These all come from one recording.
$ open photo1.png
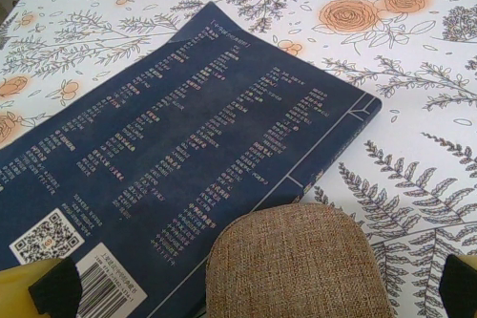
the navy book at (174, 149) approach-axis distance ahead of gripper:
9.6 cm
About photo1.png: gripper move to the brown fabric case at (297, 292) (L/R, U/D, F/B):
right: 1.2 cm, then down: 2.2 cm, then forward: 1.4 cm
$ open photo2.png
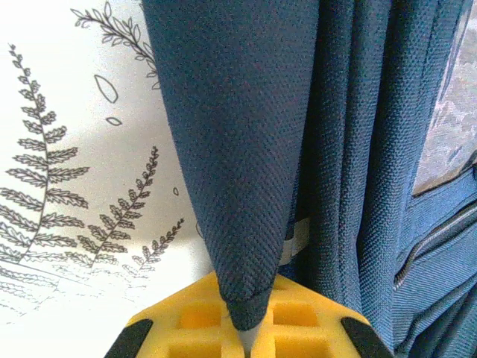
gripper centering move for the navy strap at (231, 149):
left: 0.4 cm, then up: 5.1 cm
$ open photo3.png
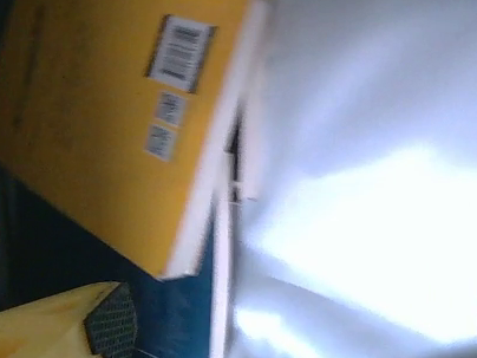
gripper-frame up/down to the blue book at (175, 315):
down: 12.3 cm
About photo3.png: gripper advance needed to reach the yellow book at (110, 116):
16.2 cm
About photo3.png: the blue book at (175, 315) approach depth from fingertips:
11.0 cm
